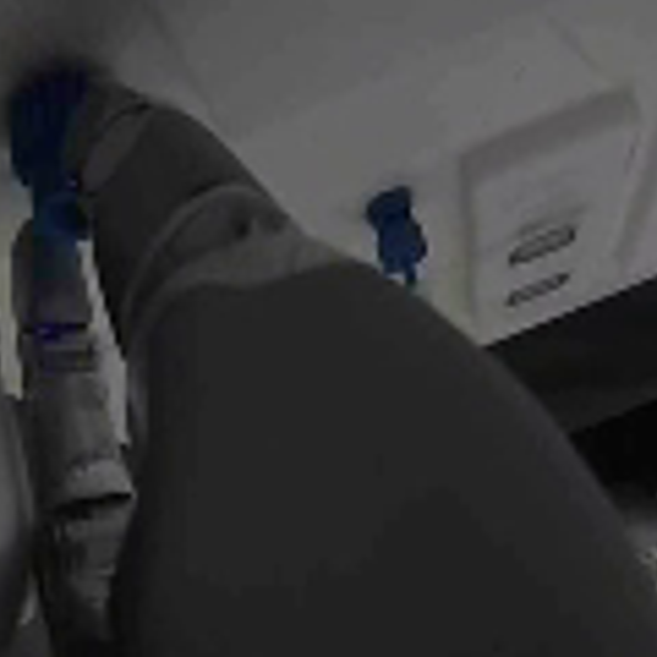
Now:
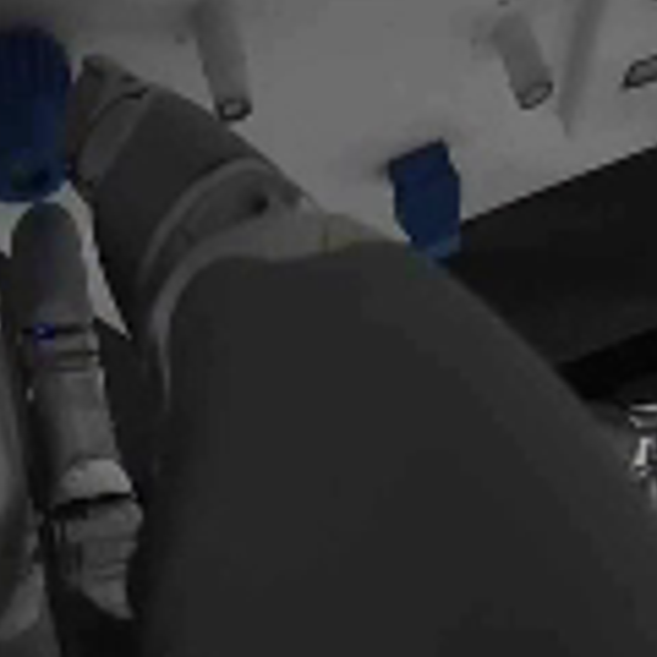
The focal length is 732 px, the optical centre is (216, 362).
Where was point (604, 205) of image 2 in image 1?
[538, 349]
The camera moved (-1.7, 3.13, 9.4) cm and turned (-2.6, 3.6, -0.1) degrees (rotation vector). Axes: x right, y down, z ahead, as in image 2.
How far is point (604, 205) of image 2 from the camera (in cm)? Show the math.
Match in image 1: (538, 349)
Lens distortion: too large to triangulate
Depth by eye ≈ 28.4 cm
